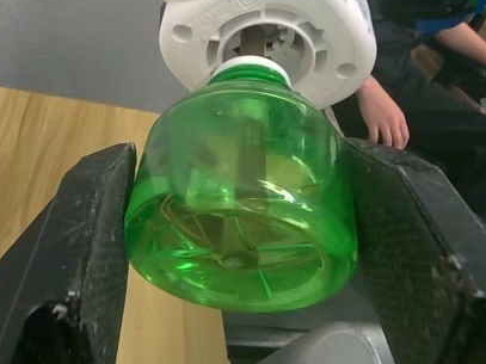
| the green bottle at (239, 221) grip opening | 4 cm |
